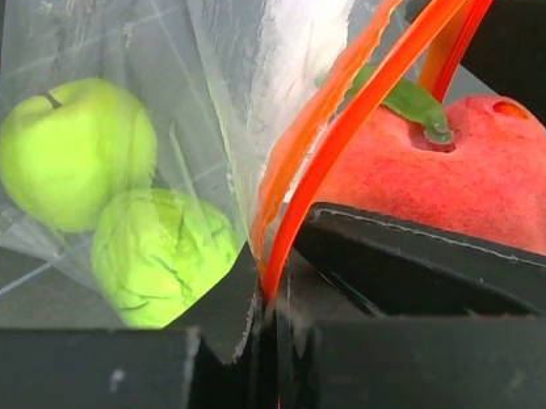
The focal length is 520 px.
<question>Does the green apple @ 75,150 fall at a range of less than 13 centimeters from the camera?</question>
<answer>no</answer>
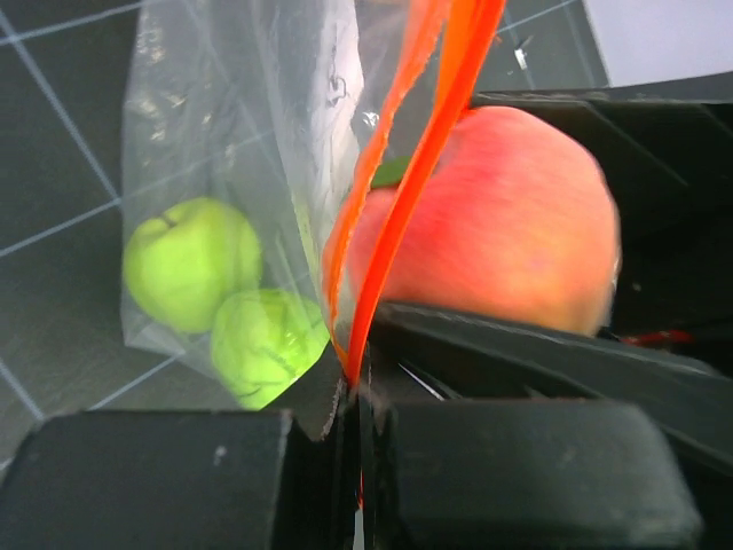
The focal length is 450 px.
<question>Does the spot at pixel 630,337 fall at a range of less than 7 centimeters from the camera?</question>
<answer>no</answer>
